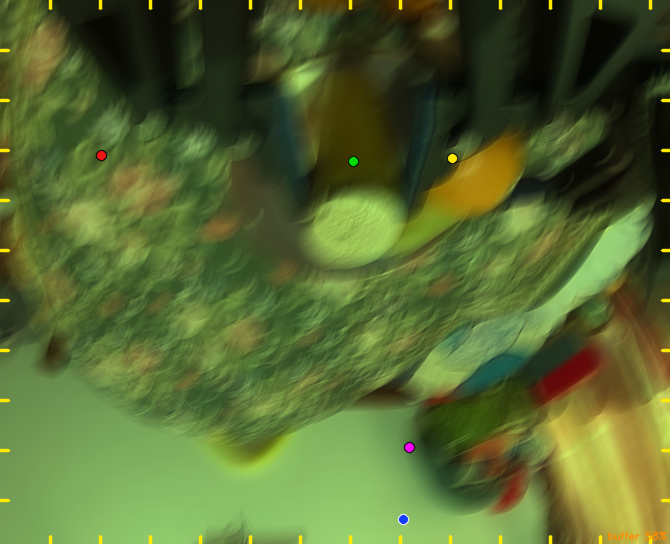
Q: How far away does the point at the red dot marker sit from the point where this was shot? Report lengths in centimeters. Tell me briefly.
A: Around 17.9 centimetres.
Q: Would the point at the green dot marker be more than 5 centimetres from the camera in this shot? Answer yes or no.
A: yes
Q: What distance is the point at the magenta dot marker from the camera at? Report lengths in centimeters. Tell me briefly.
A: Depth: 147.8 centimetres.
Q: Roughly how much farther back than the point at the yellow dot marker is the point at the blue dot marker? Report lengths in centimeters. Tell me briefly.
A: It's 106.6 centimetres deeper.
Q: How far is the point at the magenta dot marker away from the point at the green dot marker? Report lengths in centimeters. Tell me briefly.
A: Looks like 172.9 centimetres.
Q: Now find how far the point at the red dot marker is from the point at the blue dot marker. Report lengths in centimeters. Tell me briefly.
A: They're about 168.4 centimetres apart.
